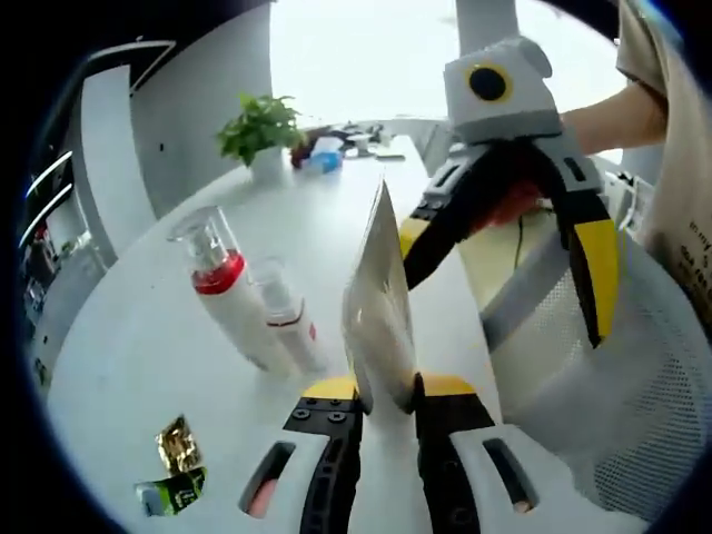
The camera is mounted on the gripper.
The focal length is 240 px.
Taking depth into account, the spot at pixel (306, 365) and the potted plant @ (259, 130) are 81.0 centimeters apart.
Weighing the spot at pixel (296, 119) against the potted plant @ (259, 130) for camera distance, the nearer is the potted plant @ (259, 130).
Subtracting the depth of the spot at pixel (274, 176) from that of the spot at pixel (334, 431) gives -72.2 centimeters.
